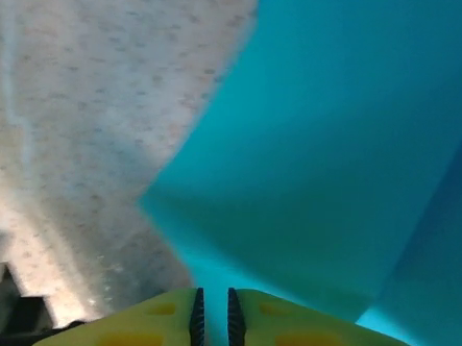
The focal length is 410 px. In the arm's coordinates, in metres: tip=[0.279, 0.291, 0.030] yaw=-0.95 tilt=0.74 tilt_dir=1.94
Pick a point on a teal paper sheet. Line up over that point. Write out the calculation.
Teal paper sheet: pixel (397, 6)
Where the gripper would land: (265, 271)
Offset right in the picture ≈ 0.027 m
Offset up in the picture ≈ 0.065 m
Picture right, in the arm's axes = (cos(yaw), sin(yaw)) = (cos(-0.95), sin(-0.95)) = (0.582, -0.813)
Picture up, in the arm's axes = (-sin(yaw), cos(yaw)) = (0.813, 0.582)
Move = offset right * picture right + offset up * picture up = 0.027 * (0.582, -0.813) + 0.065 * (0.813, 0.582) = (0.069, 0.016) m
Target = tip + move = (0.279, 0.291) + (0.069, 0.016) = (0.348, 0.307) m
Distance to move = sqrt(0.069^2 + 0.016^2) = 0.071 m
Already lined up (within 0.02 m)? 0.071 >= 0.02, so no
